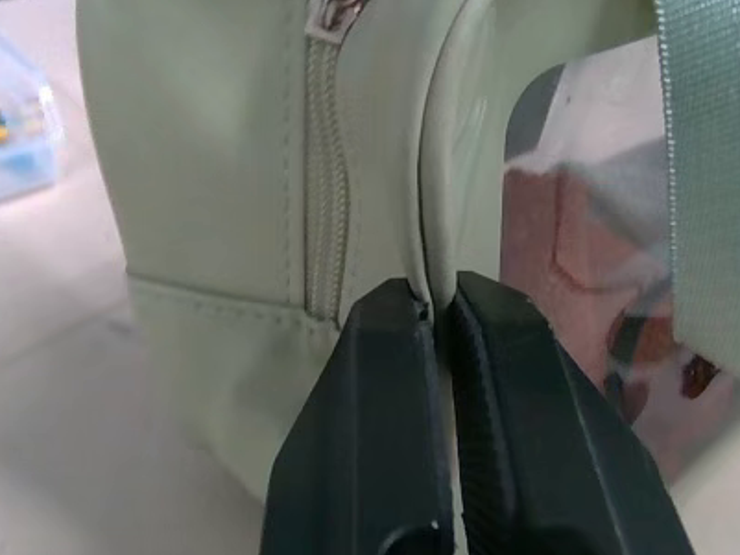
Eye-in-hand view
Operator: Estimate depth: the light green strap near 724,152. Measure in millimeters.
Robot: 98 millimeters
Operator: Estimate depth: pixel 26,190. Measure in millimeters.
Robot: 325 millimeters
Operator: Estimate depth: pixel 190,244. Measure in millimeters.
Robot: 150 millimeters
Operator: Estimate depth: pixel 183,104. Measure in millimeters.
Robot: 139 millimeters
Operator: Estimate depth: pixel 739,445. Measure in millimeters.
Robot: 205 millimeters
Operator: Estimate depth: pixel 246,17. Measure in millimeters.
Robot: 127 millimeters
